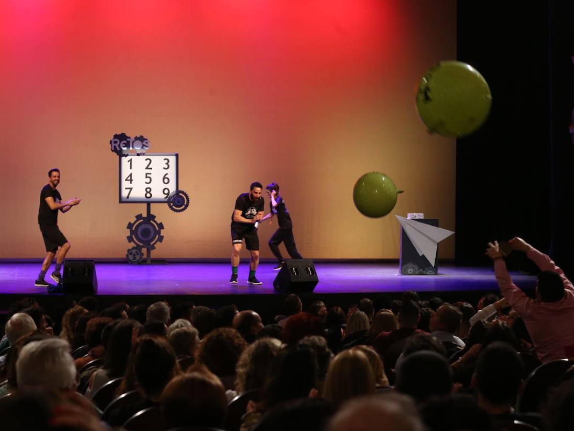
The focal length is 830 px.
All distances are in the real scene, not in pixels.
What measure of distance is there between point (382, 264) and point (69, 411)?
12.6 metres

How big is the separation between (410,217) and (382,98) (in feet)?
9.78

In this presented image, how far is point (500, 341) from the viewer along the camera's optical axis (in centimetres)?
310

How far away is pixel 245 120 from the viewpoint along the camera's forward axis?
45.2 feet

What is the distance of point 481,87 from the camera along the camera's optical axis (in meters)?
4.93

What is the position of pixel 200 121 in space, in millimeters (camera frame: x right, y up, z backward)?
(-1435, 1555, -13711)

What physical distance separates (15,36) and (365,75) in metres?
5.79

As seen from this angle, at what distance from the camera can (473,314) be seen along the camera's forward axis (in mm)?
6604

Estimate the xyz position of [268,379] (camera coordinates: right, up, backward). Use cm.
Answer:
(-7, -61, -312)

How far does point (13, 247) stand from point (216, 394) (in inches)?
458

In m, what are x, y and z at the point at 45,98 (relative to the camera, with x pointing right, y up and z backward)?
(-3.94, 1.90, -13.42)

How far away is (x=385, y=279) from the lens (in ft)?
36.7

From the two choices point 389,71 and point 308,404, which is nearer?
point 308,404

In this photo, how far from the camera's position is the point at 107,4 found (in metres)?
13.5

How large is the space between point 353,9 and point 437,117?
9.43 metres

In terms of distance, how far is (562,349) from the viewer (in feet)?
15.8

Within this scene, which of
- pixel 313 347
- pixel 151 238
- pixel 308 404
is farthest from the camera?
pixel 151 238

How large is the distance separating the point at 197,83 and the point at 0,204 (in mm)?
3767

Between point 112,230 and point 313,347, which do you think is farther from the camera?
point 112,230

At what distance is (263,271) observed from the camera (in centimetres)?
1226

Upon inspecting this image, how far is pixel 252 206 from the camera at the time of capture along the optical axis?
10.2 meters

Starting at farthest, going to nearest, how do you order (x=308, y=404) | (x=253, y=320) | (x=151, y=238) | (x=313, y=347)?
1. (x=151, y=238)
2. (x=253, y=320)
3. (x=313, y=347)
4. (x=308, y=404)

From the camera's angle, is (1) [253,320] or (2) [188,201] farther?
(2) [188,201]
